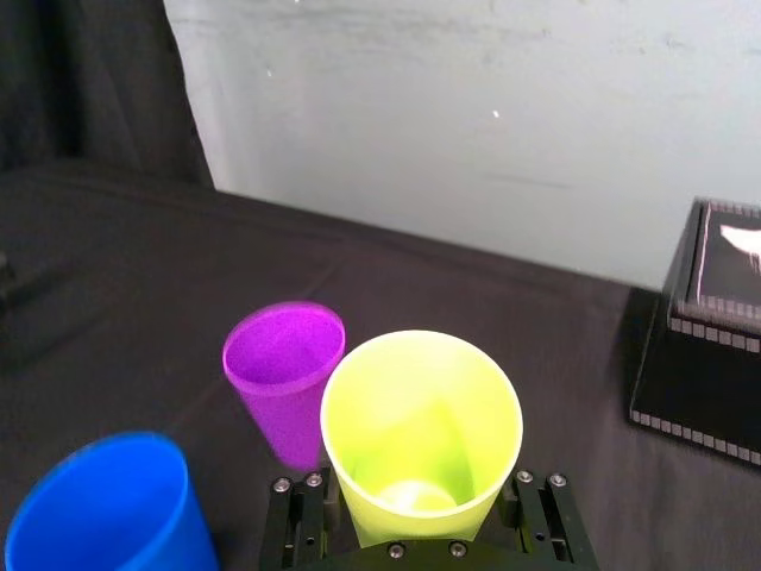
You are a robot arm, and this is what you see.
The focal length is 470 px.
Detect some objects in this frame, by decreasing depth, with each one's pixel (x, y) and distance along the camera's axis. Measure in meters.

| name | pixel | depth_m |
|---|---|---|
| purple cup | [281, 358] | 0.281 |
| black box | [698, 382] | 0.244 |
| blue cup | [125, 502] | 0.218 |

